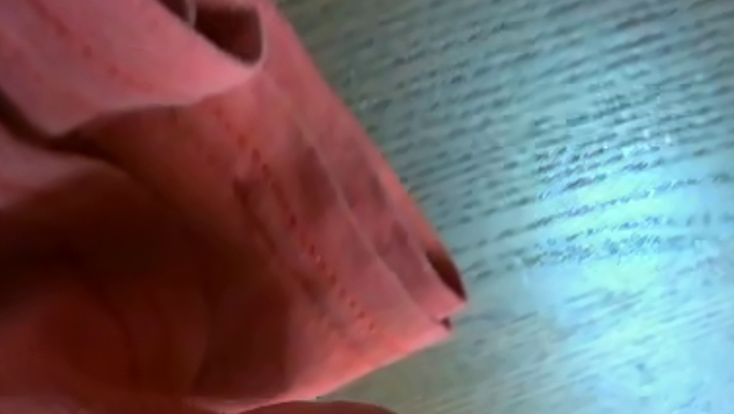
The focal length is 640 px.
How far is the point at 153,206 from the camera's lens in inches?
3.95

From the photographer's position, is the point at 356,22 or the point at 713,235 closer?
the point at 356,22

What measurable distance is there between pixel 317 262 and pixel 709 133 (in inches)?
3.06

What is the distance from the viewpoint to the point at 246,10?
89 mm

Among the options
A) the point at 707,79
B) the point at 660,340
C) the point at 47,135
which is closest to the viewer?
the point at 47,135

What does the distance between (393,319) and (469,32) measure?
0.175 feet

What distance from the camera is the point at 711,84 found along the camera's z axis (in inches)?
4.41

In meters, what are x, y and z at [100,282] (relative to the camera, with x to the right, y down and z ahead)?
(-0.043, 0.012, 0.105)

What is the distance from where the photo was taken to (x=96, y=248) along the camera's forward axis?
10.3 centimetres

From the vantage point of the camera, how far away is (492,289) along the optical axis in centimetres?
12.8

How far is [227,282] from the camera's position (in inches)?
4.25

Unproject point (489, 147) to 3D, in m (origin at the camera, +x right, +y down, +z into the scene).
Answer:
(0.022, -0.010, 0.111)

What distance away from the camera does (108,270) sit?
10.5 cm

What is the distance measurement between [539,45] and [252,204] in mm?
53

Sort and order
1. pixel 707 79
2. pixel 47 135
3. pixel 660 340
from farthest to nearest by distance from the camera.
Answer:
pixel 660 340, pixel 707 79, pixel 47 135

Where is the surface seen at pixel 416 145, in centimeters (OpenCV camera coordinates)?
(0.9, -1.0, 10.9)

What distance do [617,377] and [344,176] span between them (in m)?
0.091

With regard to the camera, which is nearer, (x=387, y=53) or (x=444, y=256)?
(x=387, y=53)

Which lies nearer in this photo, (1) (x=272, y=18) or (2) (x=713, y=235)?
(1) (x=272, y=18)

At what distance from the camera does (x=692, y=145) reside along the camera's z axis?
4.64 inches

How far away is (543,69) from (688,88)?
0.029 meters

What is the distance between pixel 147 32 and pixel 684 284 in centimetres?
11.8

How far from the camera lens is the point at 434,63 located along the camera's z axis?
0.102 meters
